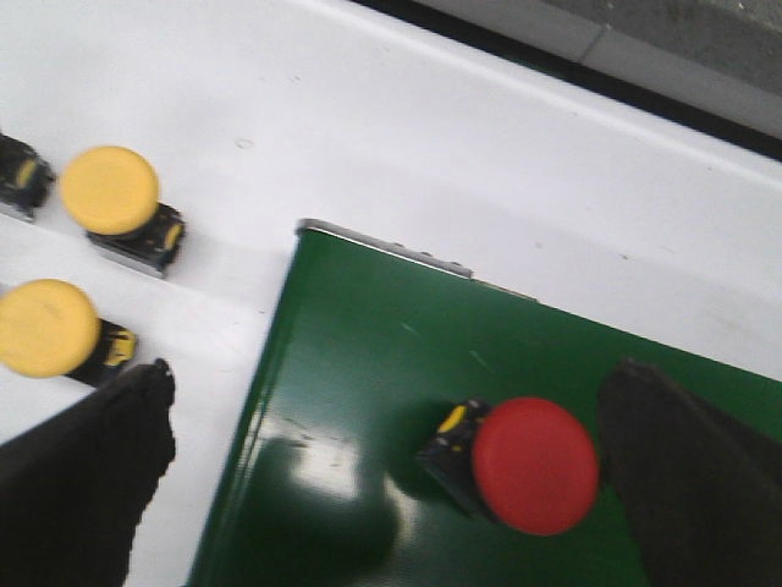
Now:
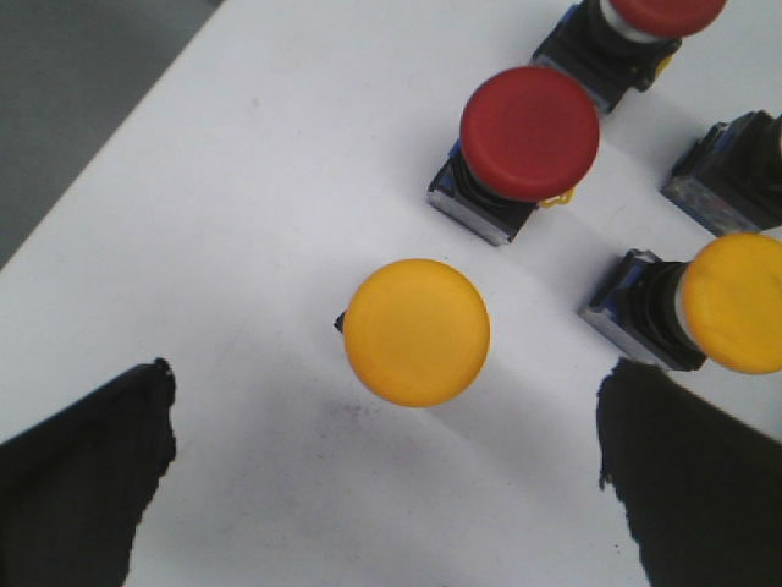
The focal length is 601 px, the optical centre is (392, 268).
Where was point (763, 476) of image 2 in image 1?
on the gripper
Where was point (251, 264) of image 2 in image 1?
out of view
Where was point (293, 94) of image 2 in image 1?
out of view
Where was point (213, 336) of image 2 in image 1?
out of view
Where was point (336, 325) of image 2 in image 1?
out of view
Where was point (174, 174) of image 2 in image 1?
out of view
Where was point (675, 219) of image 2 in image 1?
[115, 273]
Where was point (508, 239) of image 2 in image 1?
out of view
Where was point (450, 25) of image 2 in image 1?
out of view
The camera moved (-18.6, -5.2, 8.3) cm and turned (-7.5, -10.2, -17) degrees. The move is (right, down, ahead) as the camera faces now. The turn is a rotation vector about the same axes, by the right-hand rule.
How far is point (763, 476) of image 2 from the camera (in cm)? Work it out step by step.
In image 1: it moves with the camera, so can't triangulate
Estimated depth ≈ 7.6 cm
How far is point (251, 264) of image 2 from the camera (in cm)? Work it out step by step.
In image 1: out of view, so can't triangulate
Estimated depth ≈ 22.7 cm
